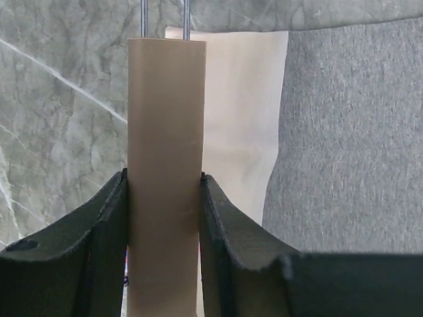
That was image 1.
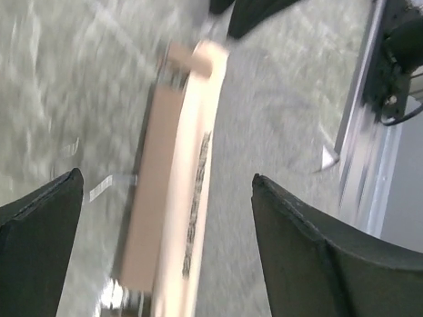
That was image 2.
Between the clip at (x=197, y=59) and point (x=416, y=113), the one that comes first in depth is the clip at (x=197, y=59).
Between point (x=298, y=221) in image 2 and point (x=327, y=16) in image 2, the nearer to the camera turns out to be point (x=298, y=221) in image 2.
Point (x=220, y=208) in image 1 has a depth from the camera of 10.6 cm.
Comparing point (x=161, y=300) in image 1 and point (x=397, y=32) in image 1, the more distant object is point (x=397, y=32) in image 1.
